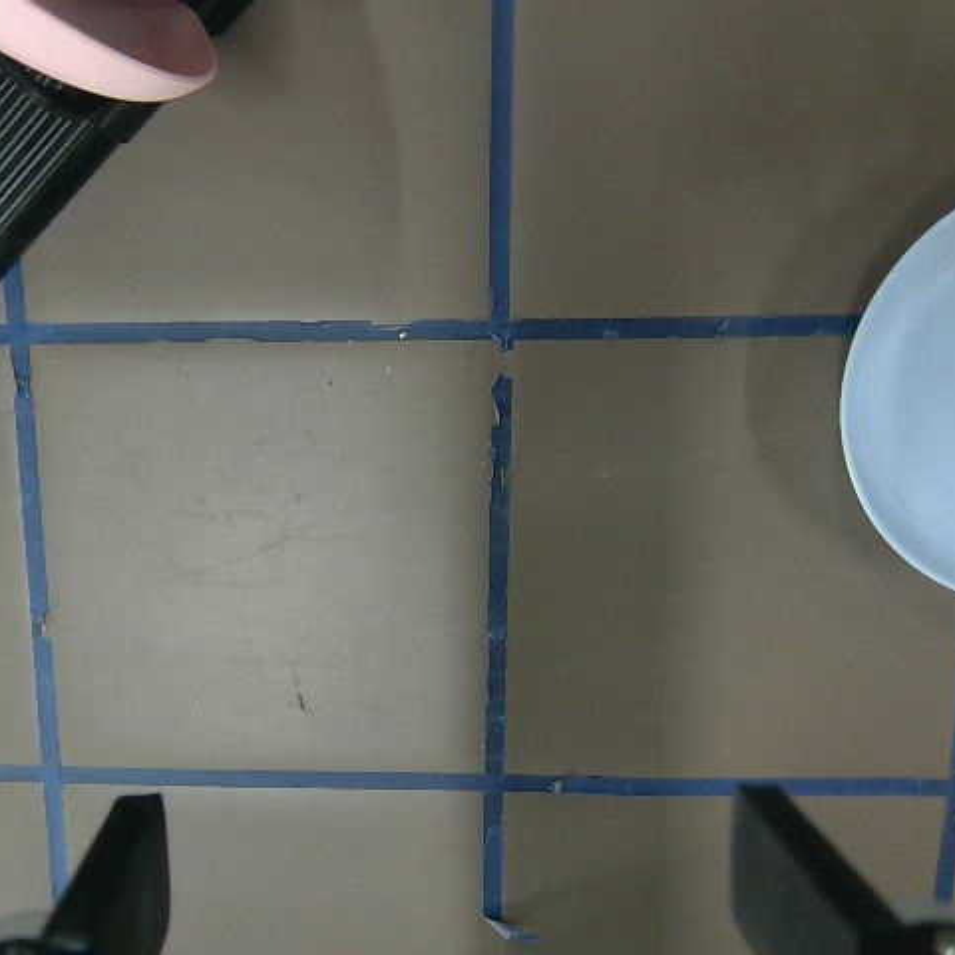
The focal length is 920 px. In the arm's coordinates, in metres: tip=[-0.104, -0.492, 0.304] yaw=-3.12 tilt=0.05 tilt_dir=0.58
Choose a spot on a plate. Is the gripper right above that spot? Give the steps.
Plate: pixel (924, 363)
Going straight down, the gripper lands at: (425, 507)
Gap right in the picture ~ 0.239 m
Gap up in the picture ~ 0.068 m
Picture right, in the arm's axes = (cos(yaw), sin(yaw)) = (cos(-3.12), sin(-3.12)) = (-1.000, -0.022)
Picture up, in the arm's axes = (-sin(yaw), cos(yaw)) = (0.022, -1.000)
Move = gap right * picture right + gap up * picture up = 0.239 * (-1.000, -0.022) + 0.068 * (0.022, -1.000) = (-0.238, -0.073) m
Goal = tip + move = (-0.104, -0.492) + (-0.238, -0.073) = (-0.342, -0.565) m
Length of the move = sqrt((-0.238)**2 + (-0.073)**2) = 0.249 m
Lined up (within 0.02 m)? 0.249 >= 0.02, so no
